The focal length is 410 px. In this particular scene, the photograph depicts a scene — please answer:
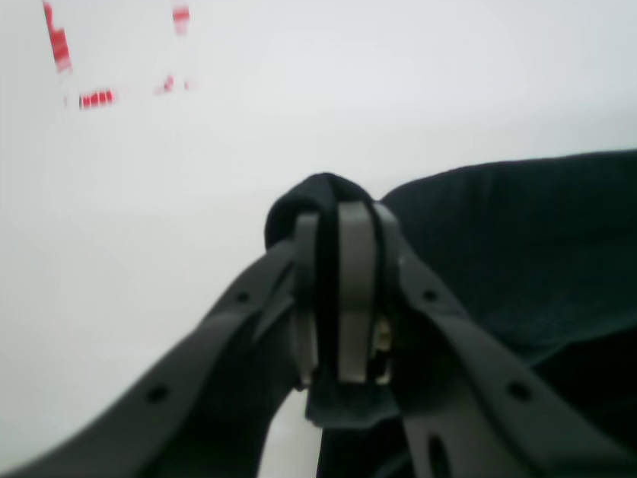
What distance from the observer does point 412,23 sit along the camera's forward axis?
0.21m

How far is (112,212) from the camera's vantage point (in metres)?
0.25

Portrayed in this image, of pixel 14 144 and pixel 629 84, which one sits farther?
pixel 14 144

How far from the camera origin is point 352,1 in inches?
8.32

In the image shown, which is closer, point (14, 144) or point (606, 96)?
point (606, 96)

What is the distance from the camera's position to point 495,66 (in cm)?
19.8

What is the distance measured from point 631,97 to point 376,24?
127 mm

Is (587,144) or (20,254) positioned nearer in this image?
(587,144)

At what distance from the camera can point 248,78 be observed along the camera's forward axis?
22.7 cm

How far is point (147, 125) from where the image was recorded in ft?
0.80

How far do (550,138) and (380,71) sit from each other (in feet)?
0.29

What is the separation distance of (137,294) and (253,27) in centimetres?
16.3

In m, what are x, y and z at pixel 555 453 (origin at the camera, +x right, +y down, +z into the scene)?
(0.029, 0.027, 0.048)

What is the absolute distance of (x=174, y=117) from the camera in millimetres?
238

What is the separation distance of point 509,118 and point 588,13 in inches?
2.29

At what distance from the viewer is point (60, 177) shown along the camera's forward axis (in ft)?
0.84

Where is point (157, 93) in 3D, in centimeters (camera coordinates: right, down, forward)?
(-8.9, -8.1, 24.0)

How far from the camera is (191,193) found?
0.783 ft

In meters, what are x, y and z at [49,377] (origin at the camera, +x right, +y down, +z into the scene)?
(-0.167, 0.087, 0.264)

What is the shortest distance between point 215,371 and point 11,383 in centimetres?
28.0

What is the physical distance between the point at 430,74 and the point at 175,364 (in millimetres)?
188
